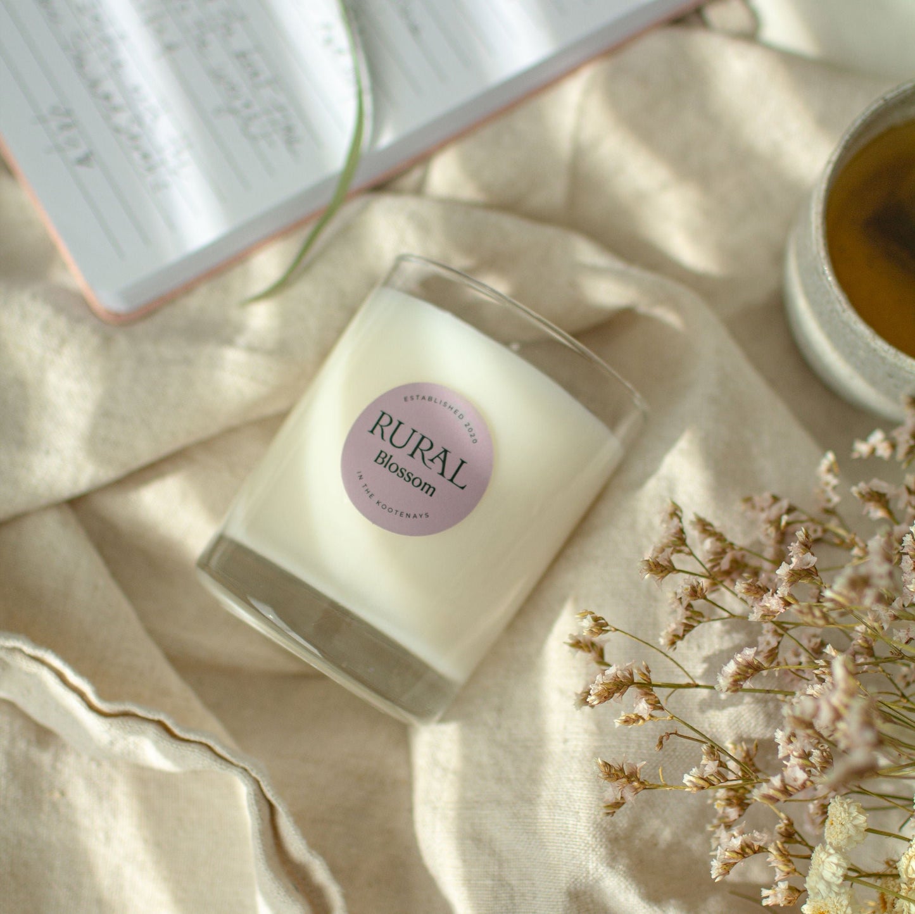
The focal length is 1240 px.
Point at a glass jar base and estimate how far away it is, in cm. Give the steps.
Pixel: (323, 633)
Edge pixels: (202, 554), (442, 710)
Span in the image = √((442 - 202)² + (710 - 554)²) = 286 px
True span ≈ 7.2 cm
Depth = focal length × true span / span in the image = 1240 × 7.2 / 286 = 31.2 cm
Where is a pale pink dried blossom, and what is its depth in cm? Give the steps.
Pixel: (750, 661)
Edge pixels: (719, 690), (777, 635)
Span in the image = √((777 - 719)² + (690 - 635)²) = 80 px
True span ≈ 1.8 cm
Depth = focal length × true span / span in the image = 1240 × 1.8 / 80 = 27.9 cm
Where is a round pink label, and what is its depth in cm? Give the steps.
Pixel: (417, 459)
Edge pixels: (370, 519), (465, 399)
Span in the image = √((465 - 370)² + (519 - 399)²) = 153 px
True span ≈ 3.8 cm
Depth = focal length × true span / span in the image = 1240 × 3.8 / 153 = 30.8 cm
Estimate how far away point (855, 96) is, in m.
0.37
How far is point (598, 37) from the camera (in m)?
0.37
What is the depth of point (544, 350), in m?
0.31
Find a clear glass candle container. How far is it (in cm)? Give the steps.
Pixel: (421, 486)
Edge pixels: (300, 654), (538, 318)
Span in the image = √((538 - 300)² + (654 - 318)²) = 412 px
True span ≈ 10.3 cm
Depth = focal length × true span / span in the image = 1240 × 10.3 / 412 = 31.0 cm
